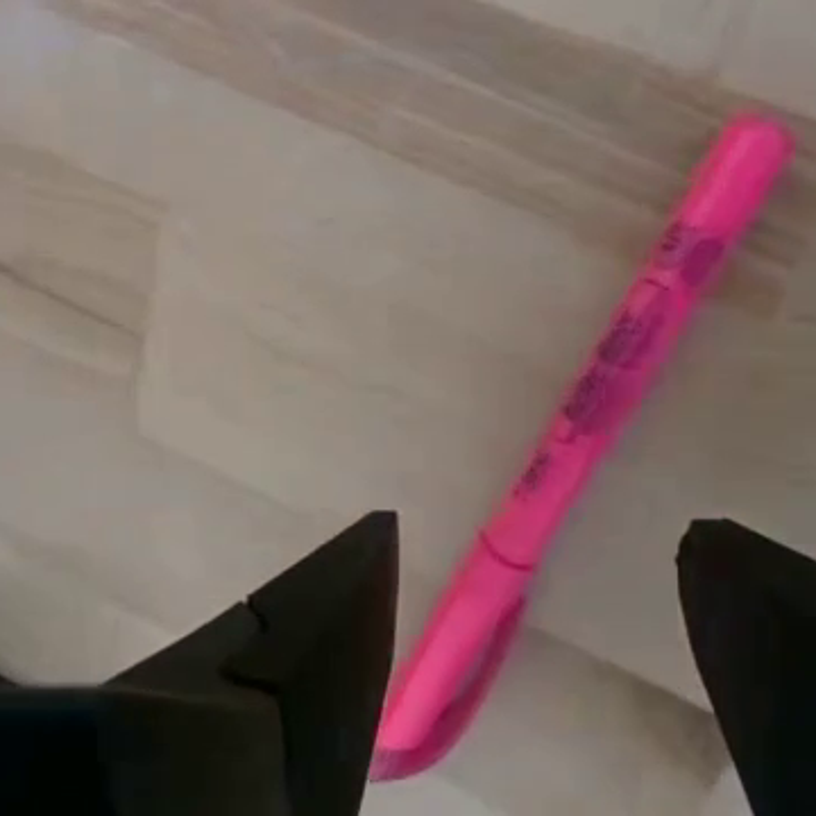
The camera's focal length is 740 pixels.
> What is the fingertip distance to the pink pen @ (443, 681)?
4.7 cm
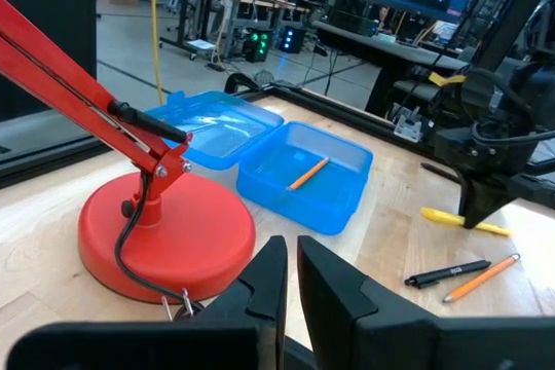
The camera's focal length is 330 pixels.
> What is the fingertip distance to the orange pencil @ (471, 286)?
32.3 cm
